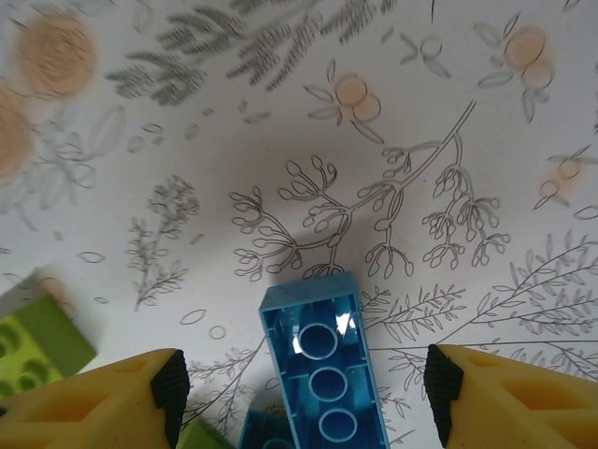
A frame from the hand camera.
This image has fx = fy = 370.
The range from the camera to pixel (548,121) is 4.8 in.
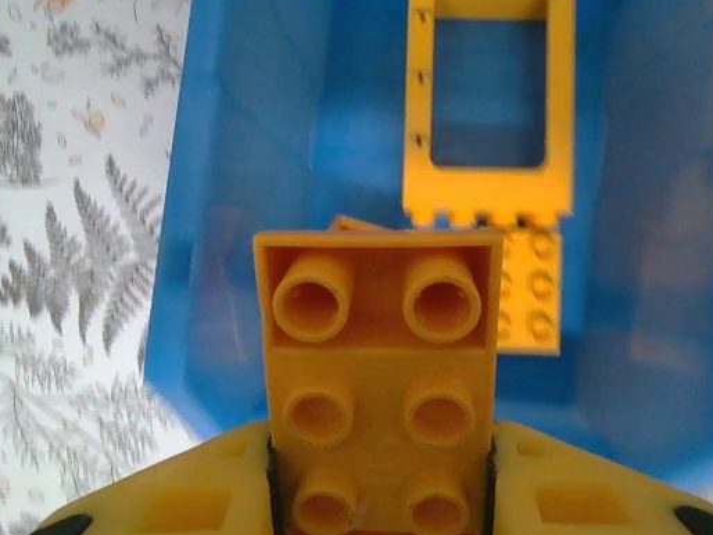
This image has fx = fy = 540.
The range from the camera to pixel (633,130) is 7.7 in.
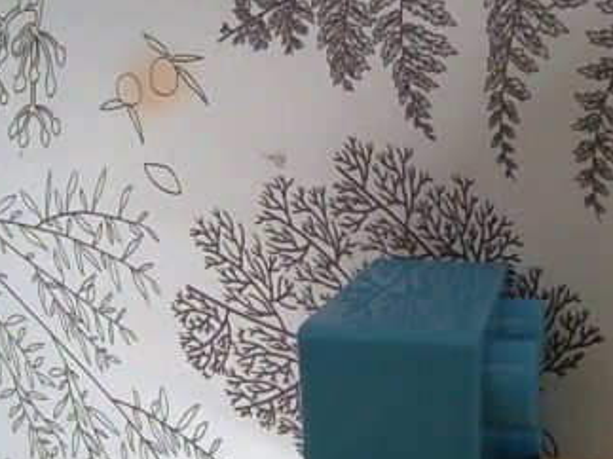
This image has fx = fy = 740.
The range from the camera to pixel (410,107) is 4.1 in.
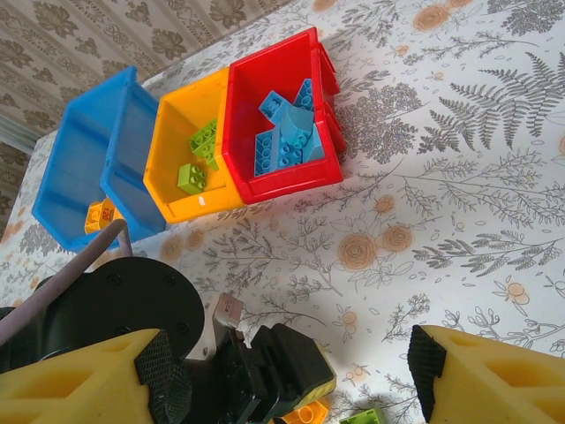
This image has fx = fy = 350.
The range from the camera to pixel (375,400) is 11.3 in.
